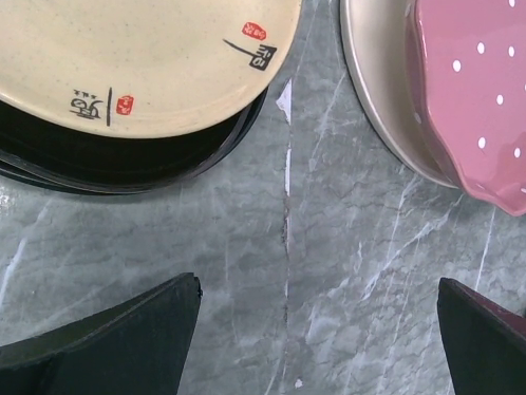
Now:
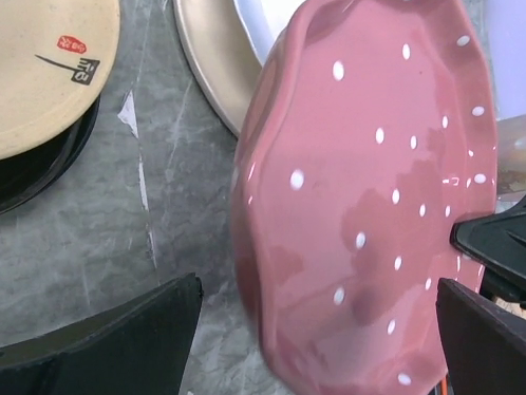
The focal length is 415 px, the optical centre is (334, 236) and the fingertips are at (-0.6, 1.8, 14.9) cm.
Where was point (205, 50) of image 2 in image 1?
[361, 43]
